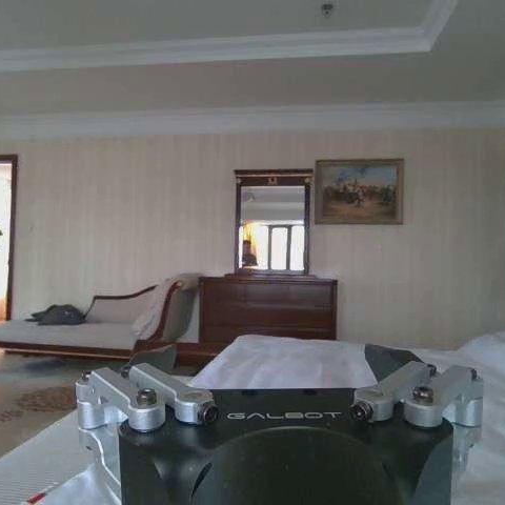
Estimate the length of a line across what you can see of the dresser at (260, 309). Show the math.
Actual size ≈ 113.8 cm
Edges: (200, 309), (336, 309)
Apparent size = 336 − 200 = 136 px
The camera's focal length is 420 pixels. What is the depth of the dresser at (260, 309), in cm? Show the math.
Depth = focal length × actual size ÷ apparent size = 420 × 113.8 ÷ 136 = 351.4 cm
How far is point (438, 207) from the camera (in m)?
3.751
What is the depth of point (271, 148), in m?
3.964
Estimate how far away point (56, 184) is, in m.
4.221
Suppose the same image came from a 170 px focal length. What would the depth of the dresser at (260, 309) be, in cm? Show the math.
Depth = focal length × actual size ÷ apparent size = 170 × 113.8 ÷ 136 = 142.2 cm
